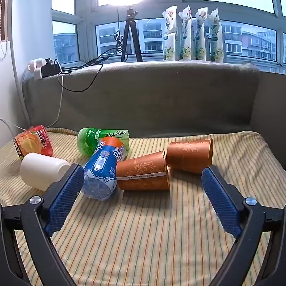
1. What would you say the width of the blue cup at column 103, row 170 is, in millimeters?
About 54mm, judging by the image.
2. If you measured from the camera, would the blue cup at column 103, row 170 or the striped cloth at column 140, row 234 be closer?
The striped cloth sits closer.
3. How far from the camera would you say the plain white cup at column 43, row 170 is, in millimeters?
The depth is 247mm.
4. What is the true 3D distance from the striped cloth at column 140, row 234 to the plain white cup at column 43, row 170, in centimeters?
Just about 19.5cm.
